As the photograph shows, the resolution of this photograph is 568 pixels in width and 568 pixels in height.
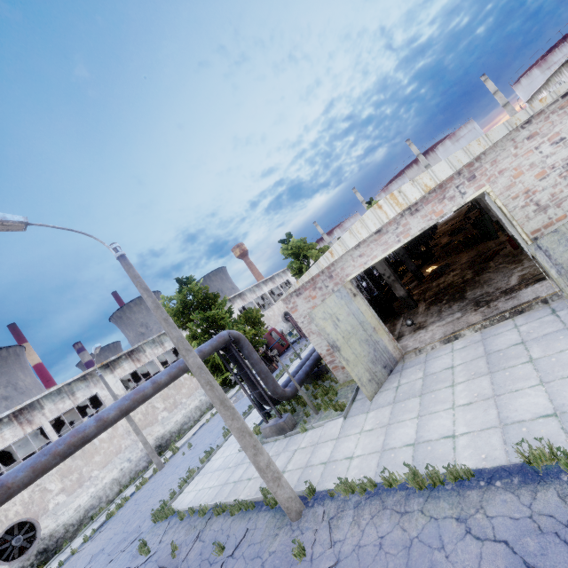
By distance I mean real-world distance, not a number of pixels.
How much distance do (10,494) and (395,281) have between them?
16.9 m

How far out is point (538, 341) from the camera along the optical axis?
7.61 meters

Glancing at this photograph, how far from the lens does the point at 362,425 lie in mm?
9398

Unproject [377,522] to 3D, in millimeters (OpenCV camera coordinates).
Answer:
(1938, 4933, 5879)

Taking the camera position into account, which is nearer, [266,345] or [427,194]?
[427,194]

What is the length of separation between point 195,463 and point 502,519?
17123mm

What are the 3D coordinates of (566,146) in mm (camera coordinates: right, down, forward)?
(7795, -3781, 7832)

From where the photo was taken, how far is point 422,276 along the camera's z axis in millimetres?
21328

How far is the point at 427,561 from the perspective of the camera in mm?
4664

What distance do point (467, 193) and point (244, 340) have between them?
10.5 m

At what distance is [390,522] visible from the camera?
5703 mm

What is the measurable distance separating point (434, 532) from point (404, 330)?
1021 cm

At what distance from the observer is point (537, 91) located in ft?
125

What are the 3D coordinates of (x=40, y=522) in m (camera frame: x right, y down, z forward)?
(-16.42, 16.06, 19.14)

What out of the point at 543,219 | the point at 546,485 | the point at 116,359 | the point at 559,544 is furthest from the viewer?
the point at 116,359

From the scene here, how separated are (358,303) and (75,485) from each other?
25218 mm

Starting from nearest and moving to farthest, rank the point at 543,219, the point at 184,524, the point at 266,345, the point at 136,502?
the point at 543,219, the point at 184,524, the point at 136,502, the point at 266,345

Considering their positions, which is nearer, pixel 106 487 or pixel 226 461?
pixel 226 461

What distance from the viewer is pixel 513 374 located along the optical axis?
7102 millimetres

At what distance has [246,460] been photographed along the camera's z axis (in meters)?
12.9

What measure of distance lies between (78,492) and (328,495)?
23469 mm

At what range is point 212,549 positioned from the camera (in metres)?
8.57

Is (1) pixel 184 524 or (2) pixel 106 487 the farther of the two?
(2) pixel 106 487
